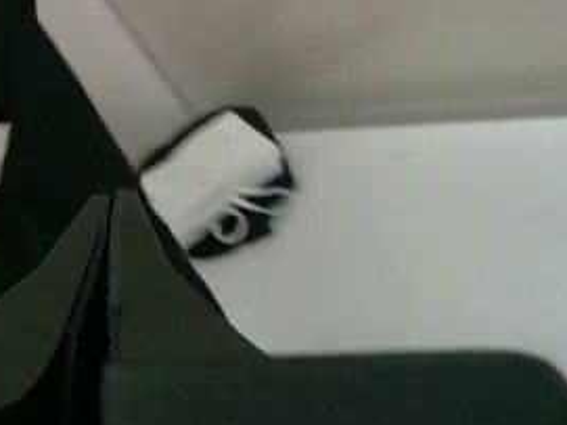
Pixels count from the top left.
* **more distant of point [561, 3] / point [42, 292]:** point [561, 3]
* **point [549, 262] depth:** 72.6 cm
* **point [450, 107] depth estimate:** 92.8 cm
